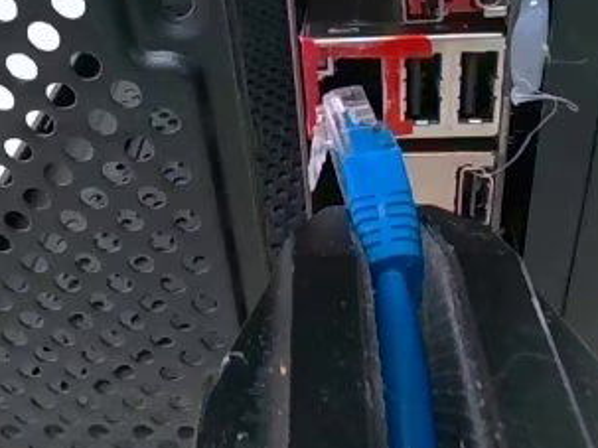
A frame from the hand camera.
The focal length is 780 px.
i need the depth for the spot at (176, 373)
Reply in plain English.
The estimated depth of the spot at (176, 373) from the camera is 155 millimeters.
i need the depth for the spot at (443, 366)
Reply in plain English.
The estimated depth of the spot at (443, 366) from the camera is 69 millimeters.
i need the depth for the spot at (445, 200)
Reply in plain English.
The estimated depth of the spot at (445, 200) from the camera is 130 millimeters.
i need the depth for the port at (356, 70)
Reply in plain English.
The estimated depth of the port at (356, 70) from the camera is 118 millimeters.
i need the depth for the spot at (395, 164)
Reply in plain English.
The estimated depth of the spot at (395, 164) from the camera is 95 millimeters.
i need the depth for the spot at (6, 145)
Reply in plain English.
The estimated depth of the spot at (6, 145) from the camera is 124 millimeters.
